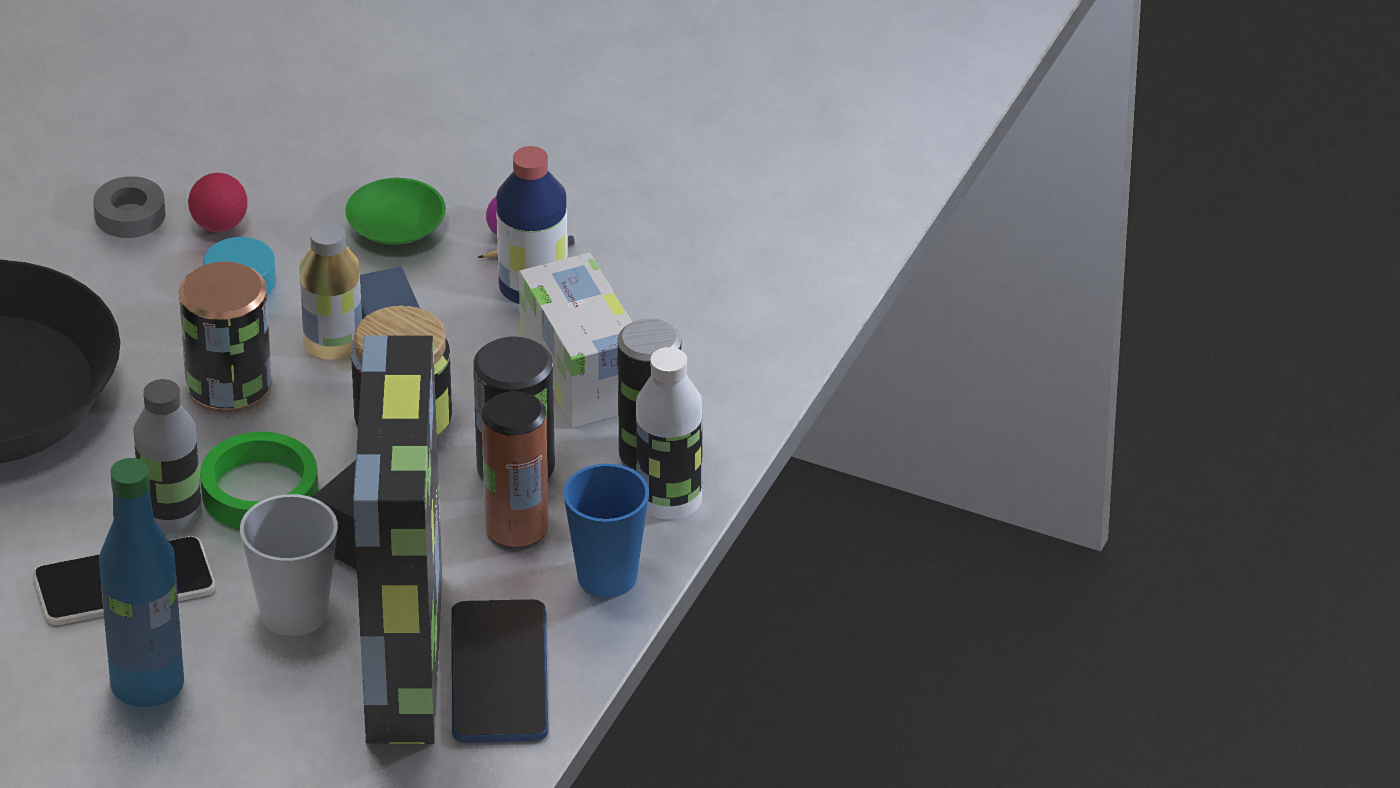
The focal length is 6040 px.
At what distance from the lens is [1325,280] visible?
21.306 feet

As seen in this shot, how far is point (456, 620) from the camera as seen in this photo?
494.1cm

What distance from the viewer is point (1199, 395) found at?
6.355 meters

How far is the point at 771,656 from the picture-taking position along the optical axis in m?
6.060

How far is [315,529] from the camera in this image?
4935mm

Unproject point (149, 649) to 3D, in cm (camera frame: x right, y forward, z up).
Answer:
(-44.1, 483.6, -20.5)

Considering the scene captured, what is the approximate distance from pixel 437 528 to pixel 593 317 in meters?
0.305

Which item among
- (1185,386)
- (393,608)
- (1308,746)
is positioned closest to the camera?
(393,608)

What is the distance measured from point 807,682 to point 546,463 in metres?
1.102

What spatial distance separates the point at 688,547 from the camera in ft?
16.466

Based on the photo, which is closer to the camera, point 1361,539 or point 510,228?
point 510,228

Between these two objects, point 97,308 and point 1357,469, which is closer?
point 97,308

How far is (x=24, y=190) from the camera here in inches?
211.28

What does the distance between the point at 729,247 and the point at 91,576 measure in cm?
68.1

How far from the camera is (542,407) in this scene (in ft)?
16.241

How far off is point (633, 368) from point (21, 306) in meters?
0.579

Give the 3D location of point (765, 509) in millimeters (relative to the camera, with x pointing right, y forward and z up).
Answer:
(67, 6222, -119)
